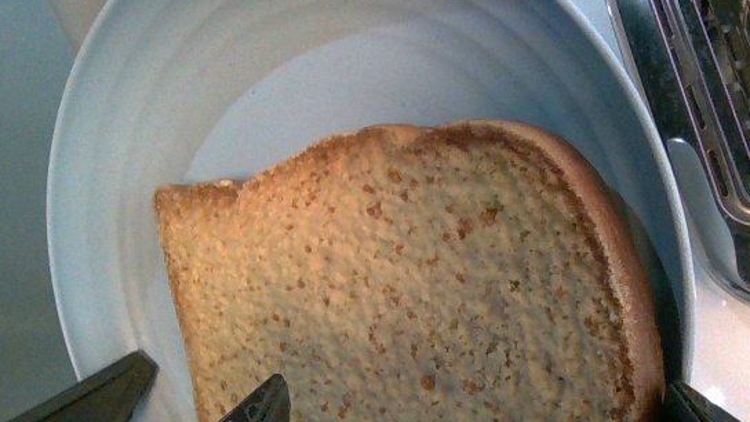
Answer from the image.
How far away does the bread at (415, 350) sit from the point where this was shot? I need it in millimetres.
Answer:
~124mm.
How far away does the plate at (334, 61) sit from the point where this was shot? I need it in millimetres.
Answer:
~154mm.
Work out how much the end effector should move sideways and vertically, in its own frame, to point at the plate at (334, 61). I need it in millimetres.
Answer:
Left 35mm / up 45mm.
